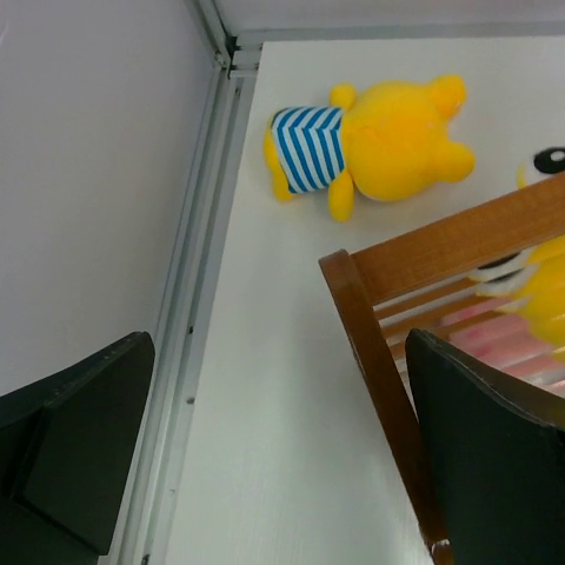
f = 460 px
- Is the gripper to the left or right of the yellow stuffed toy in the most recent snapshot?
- left
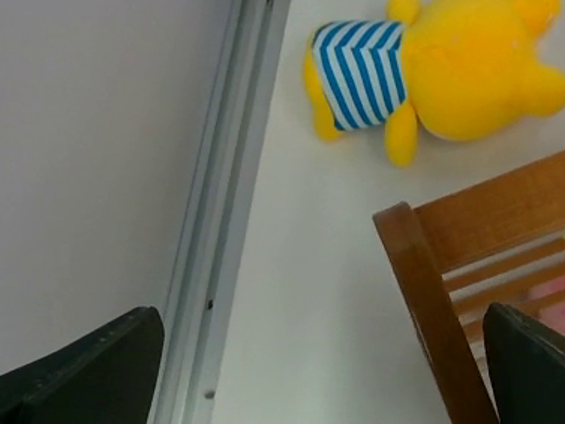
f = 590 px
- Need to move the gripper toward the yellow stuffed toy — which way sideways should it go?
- right
